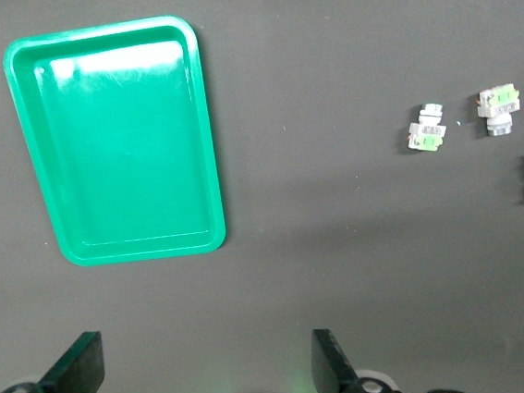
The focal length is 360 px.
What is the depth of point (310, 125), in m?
0.52
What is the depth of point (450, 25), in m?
0.47
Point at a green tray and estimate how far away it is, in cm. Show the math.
Location: (110, 96)
Opposite edges: (96, 27), (132, 260)
Size in the image = √((132 - 96)² + (260 - 27)²) = 236 px
True size ≈ 33.2 cm
Distance = focal length × true size / size in the image = 360 × 33.2 / 236 = 50.6 cm
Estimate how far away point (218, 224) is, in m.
0.54
